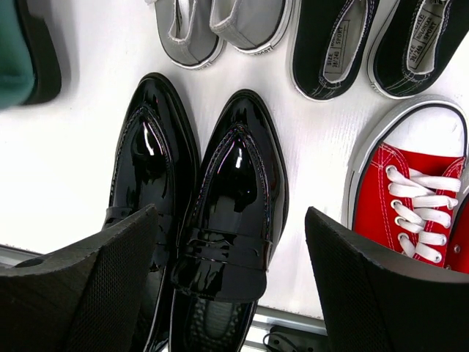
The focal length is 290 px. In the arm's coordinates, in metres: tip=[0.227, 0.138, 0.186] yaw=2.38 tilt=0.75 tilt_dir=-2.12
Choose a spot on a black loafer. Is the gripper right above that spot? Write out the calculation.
Black loafer: at (237, 214)
Going straight down, the gripper lands at: (257, 176)
Error right in the picture ≈ -0.018 m
Error up in the picture ≈ -0.035 m
Picture right, in the arm's axes = (cos(yaw), sin(yaw)) = (cos(2.38), sin(2.38)) = (-0.724, 0.690)
Picture up, in the arm's axes = (-sin(yaw), cos(yaw)) = (-0.690, -0.724)
Move = error right × picture right + error up × picture up = -0.018 × (-0.724, 0.690) + (-0.035) × (-0.690, -0.724) = (0.037, 0.013) m
Goal = tip + move = (0.227, 0.138) + (0.037, 0.013) = (0.264, 0.151) m
Distance to move = √(0.037² + 0.013²) = 0.039 m
Lined up (within 0.02 m)? 0.039 ≥ 0.02, so no
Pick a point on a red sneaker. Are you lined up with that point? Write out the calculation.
Red sneaker: at (407, 166)
Going straight down, the gripper lands at: (257, 176)
Error right in the picture ≈ 0.132 m
Error up in the picture ≈ 0.012 m
Picture right, in the arm's axes = (cos(yaw), sin(yaw)) = (cos(2.38), sin(2.38)) = (-0.724, 0.690)
Picture up, in the arm's axes = (-sin(yaw), cos(yaw)) = (-0.690, -0.724)
Move = error right × picture right + error up × picture up = 0.132 × (-0.724, 0.690) + 0.012 × (-0.690, -0.724) = (-0.104, 0.082) m
Goal = tip + move = (0.227, 0.138) + (-0.104, 0.082) = (0.123, 0.220) m
Distance to move = √((-0.104)² + 0.082²) = 0.132 m
Lined up (within 0.02 m)? 0.132 ≥ 0.02, so no
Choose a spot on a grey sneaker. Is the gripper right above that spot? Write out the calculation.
Grey sneaker: at (253, 25)
Going straight down, the gripper lands at: (257, 176)
Error right in the picture ≈ -0.005 m
Error up in the picture ≈ 0.130 m
Picture right, in the arm's axes = (cos(yaw), sin(yaw)) = (cos(2.38), sin(2.38)) = (-0.724, 0.690)
Picture up, in the arm's axes = (-sin(yaw), cos(yaw)) = (-0.690, -0.724)
Move = error right × picture right + error up × picture up = -0.005 × (-0.724, 0.690) + 0.130 × (-0.690, -0.724) = (-0.086, -0.098) m
Goal = tip + move = (0.227, 0.138) + (-0.086, -0.098) = (0.141, 0.040) m
Distance to move = √((-0.086)² + (-0.098)²) = 0.130 m
Lined up (within 0.02 m)? 0.130 ≥ 0.02, so no
